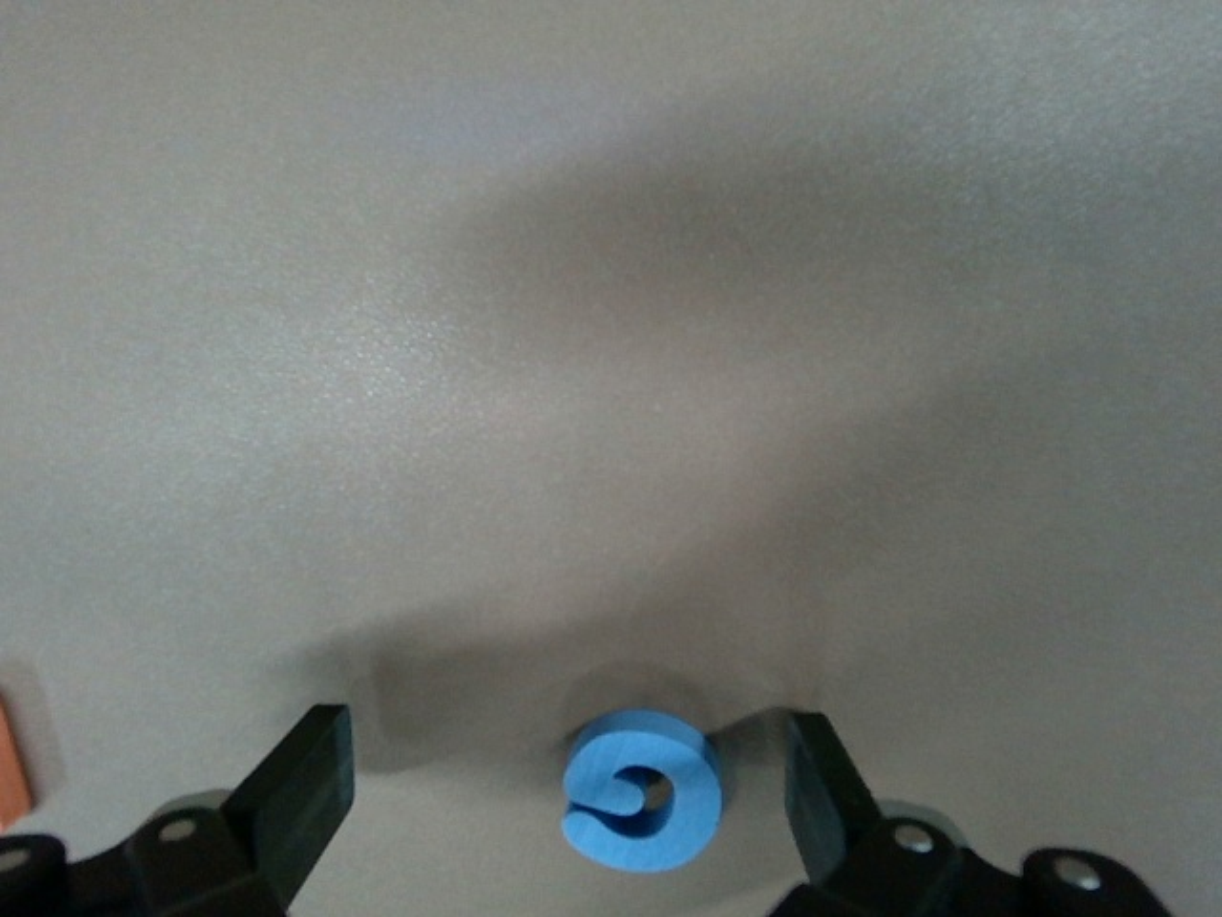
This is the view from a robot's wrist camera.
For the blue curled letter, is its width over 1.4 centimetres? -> Yes
